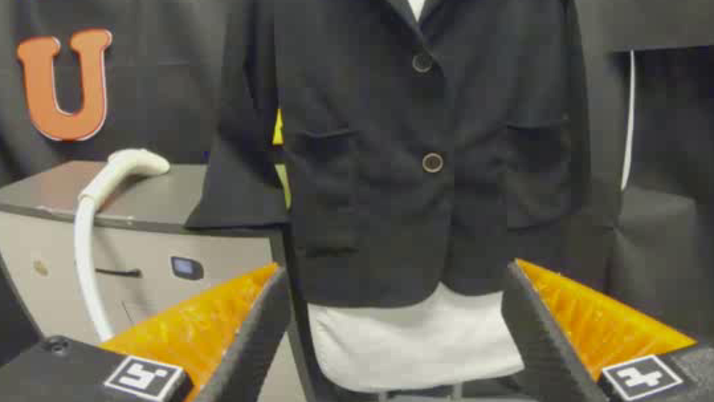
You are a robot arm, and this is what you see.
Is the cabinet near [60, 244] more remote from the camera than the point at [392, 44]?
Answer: yes
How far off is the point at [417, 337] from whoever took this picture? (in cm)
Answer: 54.4 cm
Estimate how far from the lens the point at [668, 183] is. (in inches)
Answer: 34.9 in
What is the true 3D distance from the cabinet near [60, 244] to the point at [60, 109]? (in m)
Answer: 0.546 m
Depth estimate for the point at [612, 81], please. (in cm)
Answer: 94.4 cm
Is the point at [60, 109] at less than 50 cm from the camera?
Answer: no
